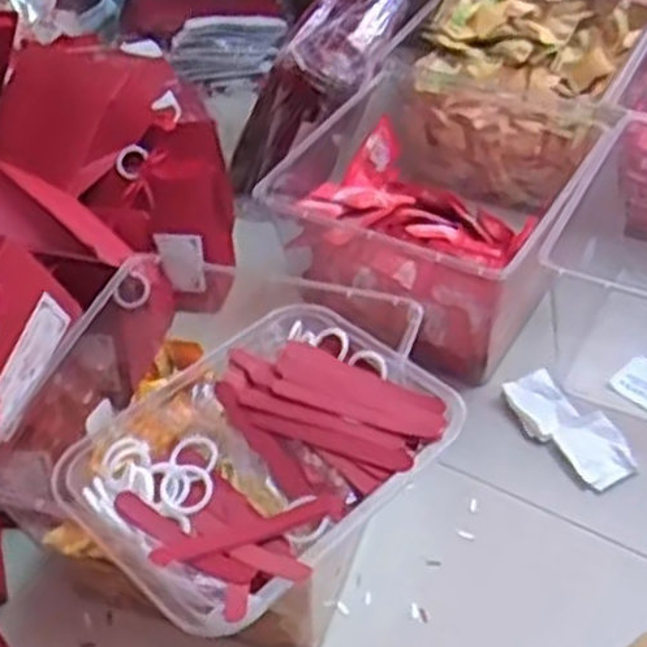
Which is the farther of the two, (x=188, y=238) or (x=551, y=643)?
(x=188, y=238)

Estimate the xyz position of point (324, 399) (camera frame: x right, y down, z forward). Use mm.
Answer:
(1, 57, 726)

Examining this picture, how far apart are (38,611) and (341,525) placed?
0.36m

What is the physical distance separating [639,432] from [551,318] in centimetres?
15.2

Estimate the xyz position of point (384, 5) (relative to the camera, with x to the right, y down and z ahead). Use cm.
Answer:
(7.8, -40.5, 122.3)

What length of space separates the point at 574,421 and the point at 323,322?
0.35 meters

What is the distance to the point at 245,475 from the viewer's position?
72.4 centimetres

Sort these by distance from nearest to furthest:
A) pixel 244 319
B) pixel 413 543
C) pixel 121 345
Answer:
pixel 413 543, pixel 121 345, pixel 244 319

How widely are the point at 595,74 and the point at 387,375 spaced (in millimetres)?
726

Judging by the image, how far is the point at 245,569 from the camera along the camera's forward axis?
0.65 meters

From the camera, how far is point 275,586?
2.063 ft

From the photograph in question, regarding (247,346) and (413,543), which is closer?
(247,346)

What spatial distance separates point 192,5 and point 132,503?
45.84 inches

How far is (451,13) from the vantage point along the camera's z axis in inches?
51.12

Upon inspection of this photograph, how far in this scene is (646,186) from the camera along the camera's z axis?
3.835ft

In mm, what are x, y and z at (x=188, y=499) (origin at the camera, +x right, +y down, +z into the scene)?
(-99, 129, 716)

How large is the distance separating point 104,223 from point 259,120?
29.2 cm

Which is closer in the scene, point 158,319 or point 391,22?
point 158,319

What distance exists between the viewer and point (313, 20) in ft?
3.95

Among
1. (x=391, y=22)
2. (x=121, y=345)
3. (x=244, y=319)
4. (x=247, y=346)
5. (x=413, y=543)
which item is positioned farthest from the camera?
(x=391, y=22)

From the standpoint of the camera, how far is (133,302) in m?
1.00

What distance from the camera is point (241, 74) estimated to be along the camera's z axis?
1.53 m

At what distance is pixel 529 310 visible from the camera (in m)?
1.01
